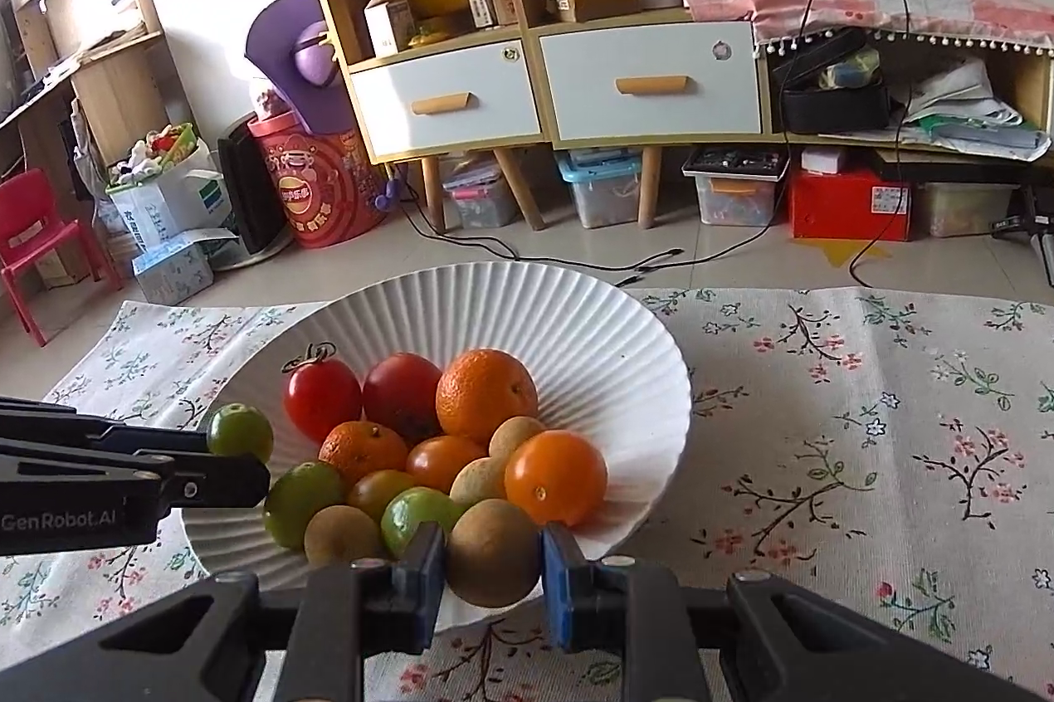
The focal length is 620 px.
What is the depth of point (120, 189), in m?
1.387
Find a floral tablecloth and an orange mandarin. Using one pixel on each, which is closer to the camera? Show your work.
Floral tablecloth: at (910, 427), depth ≈ 21.1 cm
Orange mandarin: at (486, 392), depth ≈ 23.7 cm
Compare the depths: 21.1 < 23.7
Answer: floral tablecloth
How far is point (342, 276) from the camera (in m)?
1.260
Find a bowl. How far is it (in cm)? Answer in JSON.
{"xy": [607, 382], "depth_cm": 25.0}
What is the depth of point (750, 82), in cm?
84.3
